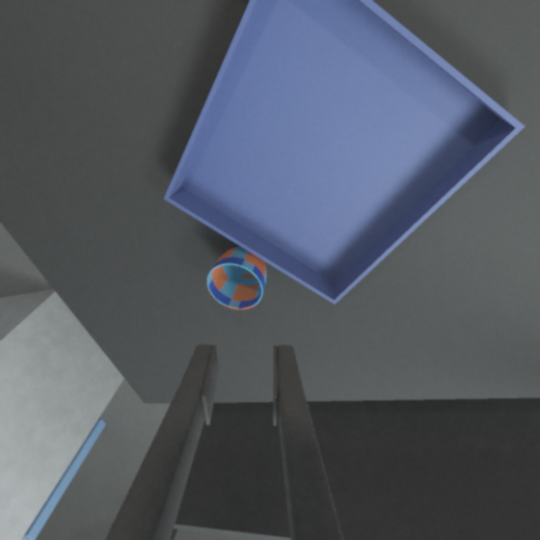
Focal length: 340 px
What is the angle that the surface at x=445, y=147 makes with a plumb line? 90 deg
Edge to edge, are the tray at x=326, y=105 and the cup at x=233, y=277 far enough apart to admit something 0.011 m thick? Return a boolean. False
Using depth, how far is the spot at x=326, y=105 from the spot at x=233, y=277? 0.196 m
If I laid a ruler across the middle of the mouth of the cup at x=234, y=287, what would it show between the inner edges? 0.055 m
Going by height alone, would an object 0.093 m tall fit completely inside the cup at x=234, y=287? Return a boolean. False
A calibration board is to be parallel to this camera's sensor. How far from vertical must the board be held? 53 deg
